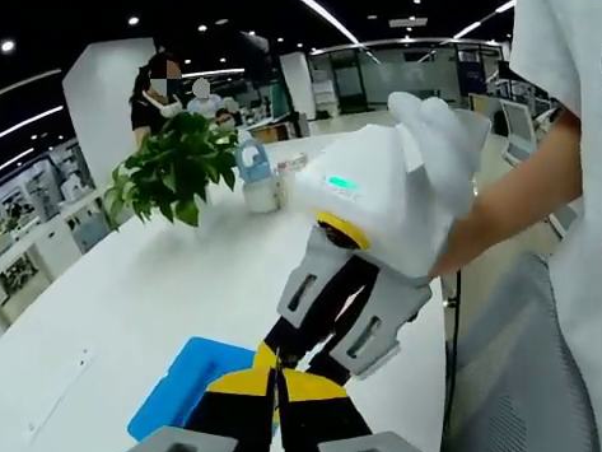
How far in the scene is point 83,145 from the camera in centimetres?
229.6

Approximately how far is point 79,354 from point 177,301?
25.9 centimetres

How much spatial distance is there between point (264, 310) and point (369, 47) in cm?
597.7

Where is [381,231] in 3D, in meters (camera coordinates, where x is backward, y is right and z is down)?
(-0.101, 0.031, 0.002)

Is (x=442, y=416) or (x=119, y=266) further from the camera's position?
(x=119, y=266)

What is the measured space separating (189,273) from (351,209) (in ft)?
1.772

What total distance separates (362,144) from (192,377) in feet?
1.146

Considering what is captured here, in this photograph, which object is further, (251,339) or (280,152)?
(280,152)

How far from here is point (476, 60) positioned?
13.501ft

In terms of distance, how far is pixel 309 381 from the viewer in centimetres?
9.4

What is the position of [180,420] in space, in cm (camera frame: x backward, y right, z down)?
(-24.8, -14.8, 24.7)

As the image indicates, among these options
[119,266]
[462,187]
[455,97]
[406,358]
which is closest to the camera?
[462,187]

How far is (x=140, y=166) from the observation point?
1.810 feet

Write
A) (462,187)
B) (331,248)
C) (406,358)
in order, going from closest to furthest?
(462,187) → (331,248) → (406,358)

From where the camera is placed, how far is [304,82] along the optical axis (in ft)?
16.451

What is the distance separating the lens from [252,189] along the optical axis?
0.722 m

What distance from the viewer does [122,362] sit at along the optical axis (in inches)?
13.60

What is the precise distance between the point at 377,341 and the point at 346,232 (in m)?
0.070

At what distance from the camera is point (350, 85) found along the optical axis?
5083 millimetres

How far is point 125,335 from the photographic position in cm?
40.4

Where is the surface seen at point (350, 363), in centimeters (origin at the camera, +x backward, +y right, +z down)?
(-13.6, 2.9, 7.7)

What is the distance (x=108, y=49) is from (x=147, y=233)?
267.9cm

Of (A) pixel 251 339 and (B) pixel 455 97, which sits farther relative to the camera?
(B) pixel 455 97
